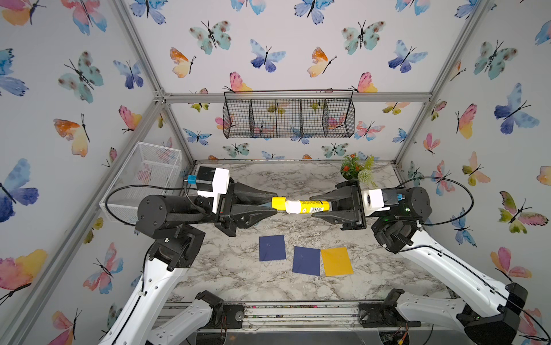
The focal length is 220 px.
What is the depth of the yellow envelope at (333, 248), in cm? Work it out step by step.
Opposite edges: (320, 249), (346, 247)
Physical size ~ 10.7 cm
Size in pixels = sqrt((346 - 320)**2 + (249 - 247)**2) = 26 px
Distance from the camera = focal length * physical size / size in pixels = 220 * 10.7 / 26 = 90.5 cm
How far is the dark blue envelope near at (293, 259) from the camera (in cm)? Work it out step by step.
Opposite edges: (292, 272), (294, 246)
Physical size ~ 10.7 cm
Size in pixels = sqrt((294 - 292)**2 + (272 - 246)**2) = 26 px
Distance from the camera = focal length * physical size / size in pixels = 220 * 10.7 / 26 = 90.5 cm
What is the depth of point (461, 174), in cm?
81.0
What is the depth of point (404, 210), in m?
0.41
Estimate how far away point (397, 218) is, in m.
0.45
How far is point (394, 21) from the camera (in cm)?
76.7
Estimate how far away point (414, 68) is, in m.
0.88
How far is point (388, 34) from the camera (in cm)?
79.8
